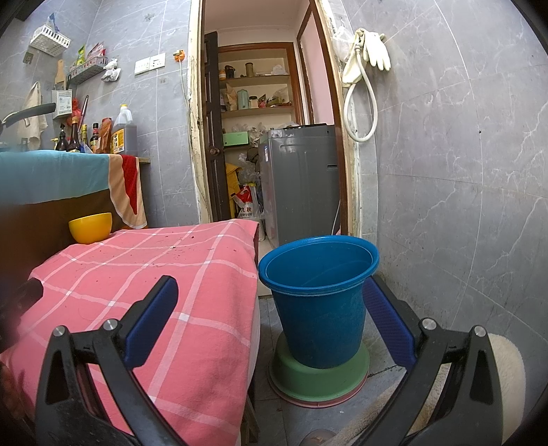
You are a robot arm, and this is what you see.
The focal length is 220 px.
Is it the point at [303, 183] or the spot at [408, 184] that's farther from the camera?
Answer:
point at [303, 183]
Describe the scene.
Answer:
This is a room with grey marbled tile walls, a table under a pink checked cloth, and a blue tub on a green base. Bottles stand on a ledge at the left, and white gloves hang on the wall near a doorway. Through the doorway there is a grey appliance and shelves of assorted items.
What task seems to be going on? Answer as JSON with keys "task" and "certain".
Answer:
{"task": "unclear; the grippers are open near a table and a blue tub, holding nothing", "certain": false}
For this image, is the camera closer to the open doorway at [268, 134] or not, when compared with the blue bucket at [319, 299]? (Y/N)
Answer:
N
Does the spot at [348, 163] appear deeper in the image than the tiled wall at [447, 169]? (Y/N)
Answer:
Y
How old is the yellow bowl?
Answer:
The photo can't show how old the bowl is.
